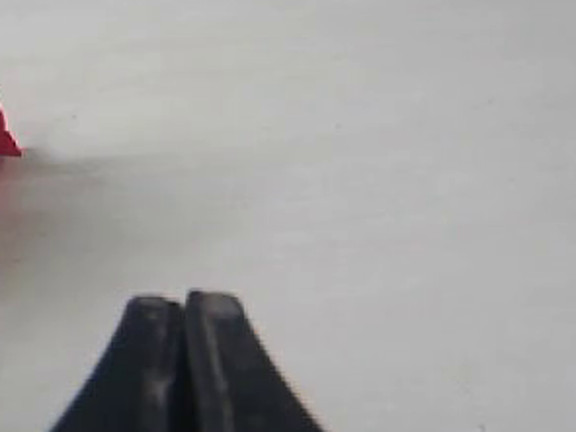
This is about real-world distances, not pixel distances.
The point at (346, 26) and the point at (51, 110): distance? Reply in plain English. Approximately 18.3 cm.
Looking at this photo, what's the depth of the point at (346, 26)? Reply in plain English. Close to 56.5 cm.
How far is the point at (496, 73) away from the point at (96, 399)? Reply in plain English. Somewhere around 46.1 cm.
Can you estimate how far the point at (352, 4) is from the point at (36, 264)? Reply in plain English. Estimated: 27.9 cm.
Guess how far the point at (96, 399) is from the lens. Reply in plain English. About 9.0 cm from the camera.
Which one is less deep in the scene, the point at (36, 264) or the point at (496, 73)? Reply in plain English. The point at (36, 264) is in front.
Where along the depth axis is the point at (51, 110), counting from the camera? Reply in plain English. 49.3 cm, roughly.
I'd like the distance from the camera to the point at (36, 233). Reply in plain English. It's about 41.8 cm away.
